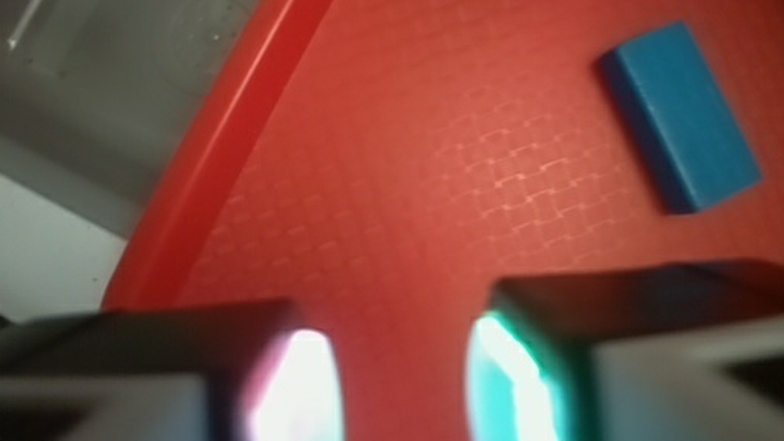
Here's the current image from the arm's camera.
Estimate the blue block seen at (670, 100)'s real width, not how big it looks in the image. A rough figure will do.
3 cm

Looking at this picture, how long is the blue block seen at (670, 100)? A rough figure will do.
6 cm

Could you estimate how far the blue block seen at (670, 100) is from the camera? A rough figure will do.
17 cm

